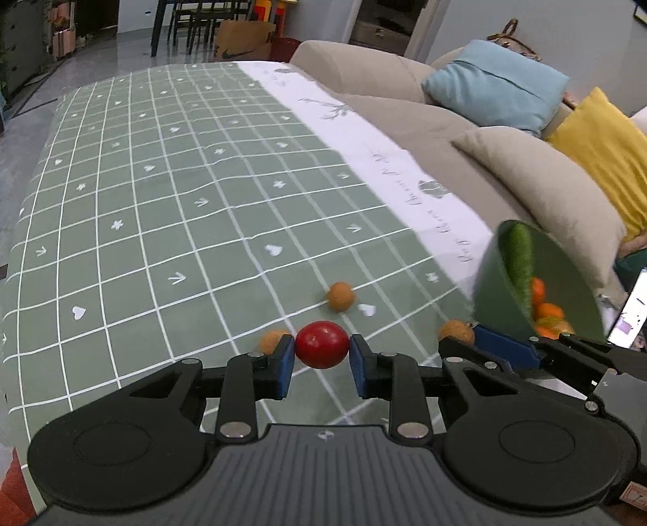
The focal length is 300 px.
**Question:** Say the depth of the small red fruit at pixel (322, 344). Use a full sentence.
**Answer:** In camera coordinates, the small red fruit at pixel (322, 344) has a depth of 0.139 metres.

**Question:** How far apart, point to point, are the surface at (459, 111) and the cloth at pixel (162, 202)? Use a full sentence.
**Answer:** The direct distance between the surface at (459, 111) and the cloth at pixel (162, 202) works out to 0.922 metres.

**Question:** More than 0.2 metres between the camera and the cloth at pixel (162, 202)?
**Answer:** Yes

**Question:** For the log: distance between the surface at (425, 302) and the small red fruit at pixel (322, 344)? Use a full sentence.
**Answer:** A straight line from the surface at (425, 302) to the small red fruit at pixel (322, 344) would be 0.187 metres long.

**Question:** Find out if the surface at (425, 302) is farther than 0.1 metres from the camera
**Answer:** Yes

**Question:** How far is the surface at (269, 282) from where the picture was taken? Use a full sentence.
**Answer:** Looking through the camera, the surface at (269, 282) is about 0.262 metres away.

